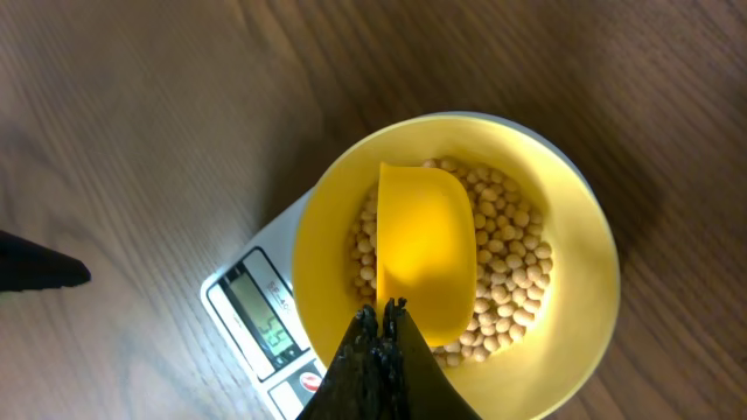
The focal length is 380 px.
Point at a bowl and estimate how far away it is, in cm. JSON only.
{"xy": [515, 386], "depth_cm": 14.8}
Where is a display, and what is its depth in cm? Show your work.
Location: (273, 333)
Edges: (238, 278), (284, 351)
Size in the image = sqrt((284 - 238)^2 + (351 - 278)^2) = 86 px
Real size: about 5.3 cm
Distance from the camera = focal length * real size / size in the image = 380 * 5.3 / 86 = 23.4 cm
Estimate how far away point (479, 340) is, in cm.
17.2
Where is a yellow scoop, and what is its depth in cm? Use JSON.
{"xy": [426, 249], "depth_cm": 10.9}
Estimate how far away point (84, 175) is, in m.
0.29
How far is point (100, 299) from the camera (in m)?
0.28
